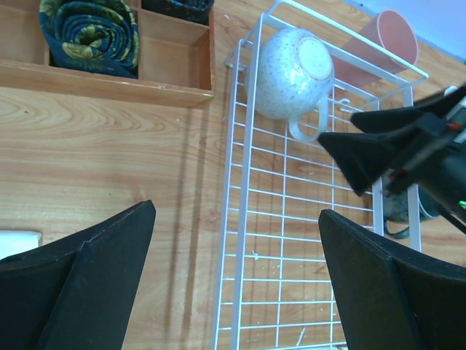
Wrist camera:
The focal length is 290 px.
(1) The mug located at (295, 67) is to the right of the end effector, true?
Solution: yes
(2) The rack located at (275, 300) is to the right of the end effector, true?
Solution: yes
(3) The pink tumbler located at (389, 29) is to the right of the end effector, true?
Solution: yes
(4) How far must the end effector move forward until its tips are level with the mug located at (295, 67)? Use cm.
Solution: Roughly 19.4 cm.
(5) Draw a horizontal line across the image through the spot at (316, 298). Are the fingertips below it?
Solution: No.
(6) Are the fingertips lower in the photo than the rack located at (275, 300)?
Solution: No.
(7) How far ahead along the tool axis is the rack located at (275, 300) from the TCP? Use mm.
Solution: About 40 mm, forward only.
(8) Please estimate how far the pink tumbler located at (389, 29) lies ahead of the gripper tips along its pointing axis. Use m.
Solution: Approx. 0.357 m.
